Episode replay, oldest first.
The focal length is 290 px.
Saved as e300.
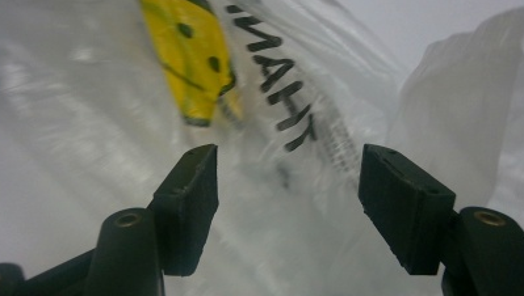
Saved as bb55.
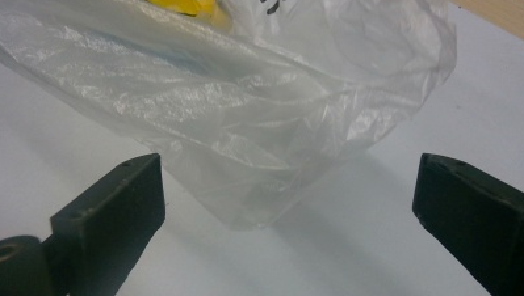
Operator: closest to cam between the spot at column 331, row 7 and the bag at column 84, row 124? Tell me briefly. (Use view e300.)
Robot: Should be the bag at column 84, row 124.
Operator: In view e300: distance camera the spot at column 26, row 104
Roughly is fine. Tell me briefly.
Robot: I'd say 21 cm.
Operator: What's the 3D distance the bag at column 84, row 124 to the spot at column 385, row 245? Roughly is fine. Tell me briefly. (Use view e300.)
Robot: That's roughly 22 cm.
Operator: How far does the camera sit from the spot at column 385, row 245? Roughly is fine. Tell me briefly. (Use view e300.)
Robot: The depth is 18 cm.
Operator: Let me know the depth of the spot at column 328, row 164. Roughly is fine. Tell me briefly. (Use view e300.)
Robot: Approximately 20 cm.
